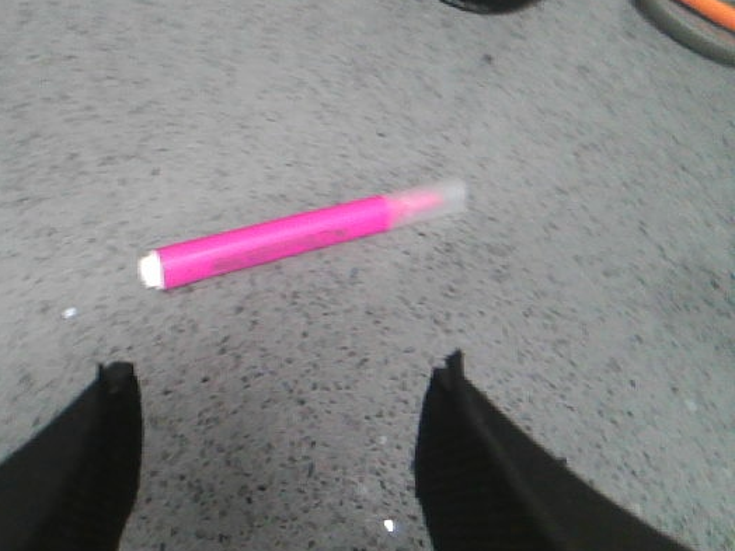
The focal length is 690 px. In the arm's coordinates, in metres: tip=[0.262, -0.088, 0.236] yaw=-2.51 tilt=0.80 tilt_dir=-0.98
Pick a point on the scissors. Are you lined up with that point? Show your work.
Scissors: pixel (689, 3)
Going straight down, the gripper lands at: (253, 479)
Offset right in the picture ≈ 0.215 m
Offset up in the picture ≈ 0.238 m
Picture right, in the arm's axes = (cos(yaw), sin(yaw)) = (cos(-2.51), sin(-2.51)) = (-0.807, -0.590)
Picture up, in the arm's axes = (-sin(yaw), cos(yaw)) = (0.590, -0.807)
Move = offset right · picture right + offset up · picture up = 0.215 · (-0.807, -0.590) + 0.238 · (0.590, -0.807) = (-0.033, -0.319) m
Goal = tip + move = (0.262, -0.088) + (-0.033, -0.319) = (0.229, -0.407) m
Length of the move = √((-0.033)² + (-0.319)²) = 0.321 m
Lined up (within 0.02 m)? 0.321 ≥ 0.02, so no
